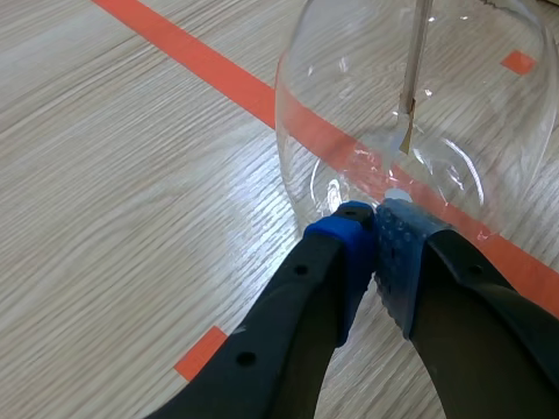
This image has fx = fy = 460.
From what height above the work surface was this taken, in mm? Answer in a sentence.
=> It's 162 millimeters up.
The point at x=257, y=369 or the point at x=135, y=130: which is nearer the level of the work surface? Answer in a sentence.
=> It's the point at x=135, y=130.
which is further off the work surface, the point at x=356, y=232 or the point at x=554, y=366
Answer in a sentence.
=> It's the point at x=554, y=366.
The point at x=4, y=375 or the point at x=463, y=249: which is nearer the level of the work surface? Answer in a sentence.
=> The point at x=4, y=375 is lower.
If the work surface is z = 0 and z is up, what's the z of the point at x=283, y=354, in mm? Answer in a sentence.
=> Its height is 94 millimeters.
